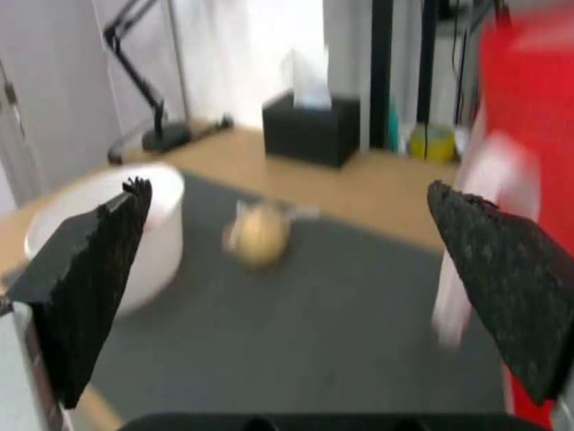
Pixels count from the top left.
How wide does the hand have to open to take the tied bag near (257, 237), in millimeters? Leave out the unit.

92

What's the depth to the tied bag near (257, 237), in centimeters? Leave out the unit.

52.3

